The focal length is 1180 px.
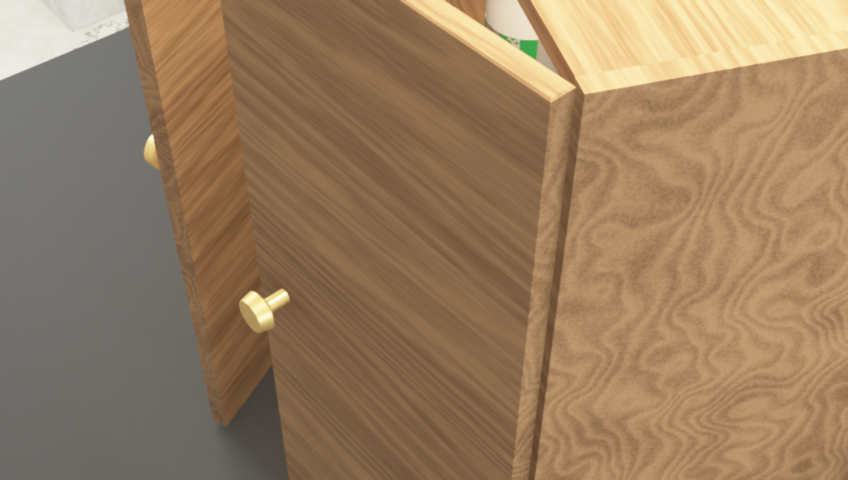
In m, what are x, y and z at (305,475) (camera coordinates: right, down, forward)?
(-0.093, 0.185, 0.932)

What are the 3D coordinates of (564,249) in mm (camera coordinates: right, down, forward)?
(61, 4, 517)

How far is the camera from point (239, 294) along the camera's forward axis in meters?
0.989

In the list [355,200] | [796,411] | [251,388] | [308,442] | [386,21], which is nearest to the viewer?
[386,21]

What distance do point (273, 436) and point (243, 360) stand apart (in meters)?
0.074

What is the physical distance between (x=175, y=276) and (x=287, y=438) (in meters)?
0.320

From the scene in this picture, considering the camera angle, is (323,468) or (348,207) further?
(323,468)

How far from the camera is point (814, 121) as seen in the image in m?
0.502

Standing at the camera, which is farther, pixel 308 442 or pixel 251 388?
pixel 251 388

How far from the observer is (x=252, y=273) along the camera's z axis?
3.276 feet

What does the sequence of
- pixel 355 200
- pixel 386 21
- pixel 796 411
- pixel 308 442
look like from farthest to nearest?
pixel 308 442 > pixel 796 411 > pixel 355 200 > pixel 386 21

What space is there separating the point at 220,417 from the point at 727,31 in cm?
68.4

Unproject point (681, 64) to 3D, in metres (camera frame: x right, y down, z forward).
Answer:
(0.102, -0.069, 0.468)

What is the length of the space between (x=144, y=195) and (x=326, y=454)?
1.643 ft

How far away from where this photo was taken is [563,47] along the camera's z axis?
47.6 cm

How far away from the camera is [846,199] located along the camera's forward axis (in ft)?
1.792

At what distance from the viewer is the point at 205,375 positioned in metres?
1.008

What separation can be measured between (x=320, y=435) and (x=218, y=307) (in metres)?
0.164

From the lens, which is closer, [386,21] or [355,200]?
[386,21]

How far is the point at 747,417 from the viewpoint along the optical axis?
0.664 m

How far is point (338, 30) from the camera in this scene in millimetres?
552

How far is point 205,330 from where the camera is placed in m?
0.957

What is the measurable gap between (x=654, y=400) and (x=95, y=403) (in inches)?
24.36
